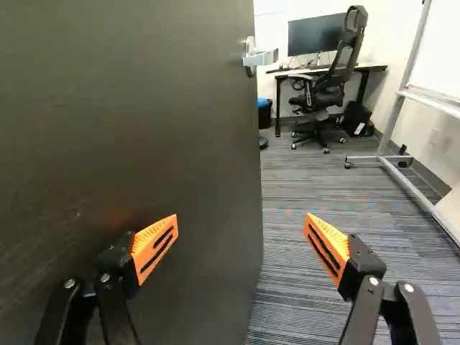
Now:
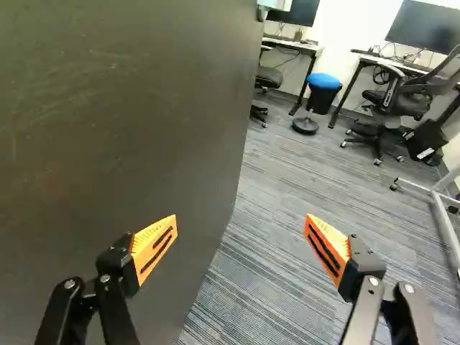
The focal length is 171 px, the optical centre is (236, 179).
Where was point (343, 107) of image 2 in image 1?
[281, 116]
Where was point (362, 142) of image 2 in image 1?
[307, 139]
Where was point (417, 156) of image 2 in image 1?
[354, 133]
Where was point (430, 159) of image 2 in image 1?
[365, 131]
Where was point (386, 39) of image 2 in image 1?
[289, 55]
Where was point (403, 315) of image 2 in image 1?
on the gripper
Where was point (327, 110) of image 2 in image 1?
[269, 123]
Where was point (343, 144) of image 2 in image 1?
[293, 146]
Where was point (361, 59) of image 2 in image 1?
[275, 77]
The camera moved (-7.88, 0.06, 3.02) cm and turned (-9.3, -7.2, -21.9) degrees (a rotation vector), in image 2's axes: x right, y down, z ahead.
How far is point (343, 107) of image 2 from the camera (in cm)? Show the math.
Match in image 1: (281, 116)
Lens distortion: small
Corrected for the turn = (281, 116) rotated by (9.3, 7.2, 21.9) degrees = (337, 108)
Shift in x = 337 - 343 = -6 px, too small to triangulate
Depth by eye ≈ 253.7 cm
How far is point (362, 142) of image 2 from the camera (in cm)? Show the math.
Match in image 1: (307, 139)
Lens distortion: small
Corrected for the turn = (307, 139) rotated by (9.3, 7.2, 21.9) degrees = (354, 143)
Shift in x = 354 - 362 = -8 px, too small to triangulate
Depth by eye ≈ 205.5 cm
